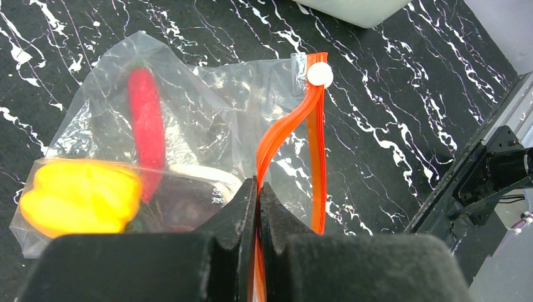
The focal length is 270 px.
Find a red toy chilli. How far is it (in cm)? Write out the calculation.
Position in the image: (145, 106)
Endpoints: (140, 68), (155, 190)
Size in pixels = √((155 − 140)² + (190 − 68)²) = 123 px
Actual size ≈ 13.9 cm
Distance = focal length × actual size / size in pixels = 270 × 13.9 / 123 = 30.5 cm
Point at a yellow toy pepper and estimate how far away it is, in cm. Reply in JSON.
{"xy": [82, 201], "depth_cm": 22.7}
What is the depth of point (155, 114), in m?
0.302
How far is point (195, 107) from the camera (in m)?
0.317
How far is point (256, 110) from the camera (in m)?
0.343
